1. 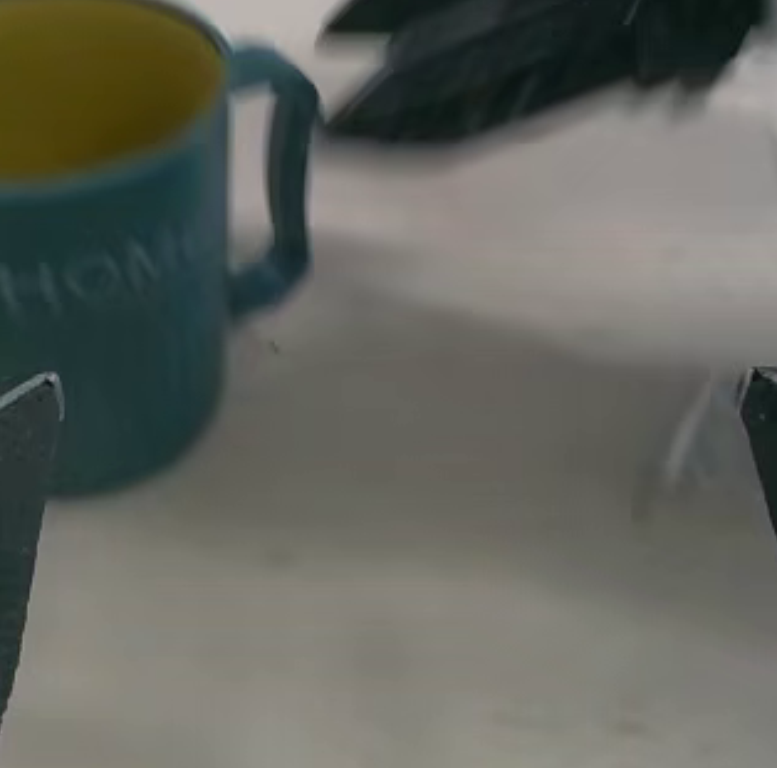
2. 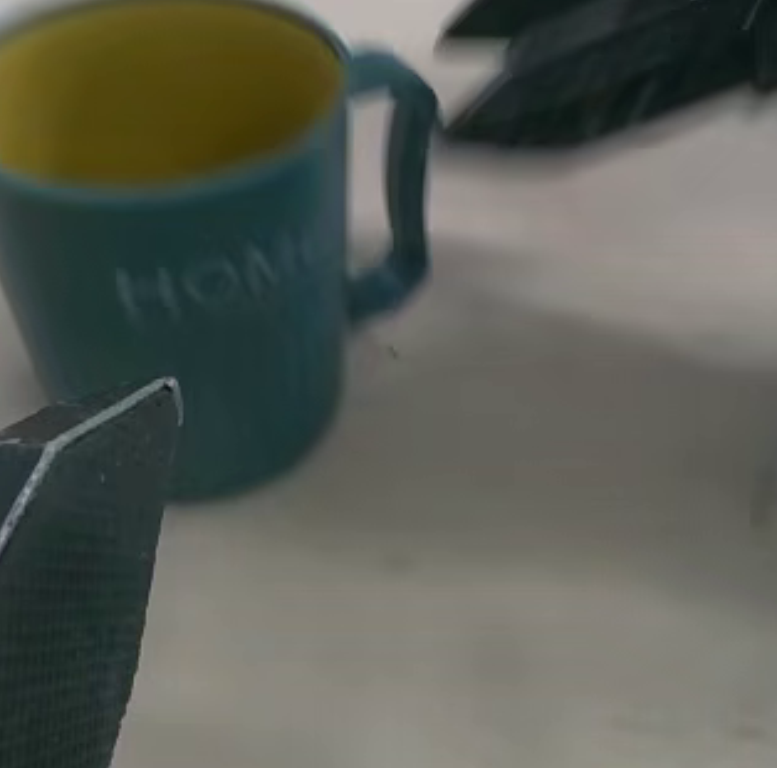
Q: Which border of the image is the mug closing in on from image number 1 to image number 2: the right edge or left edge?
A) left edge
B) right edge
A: B
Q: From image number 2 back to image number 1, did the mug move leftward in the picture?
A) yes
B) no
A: A
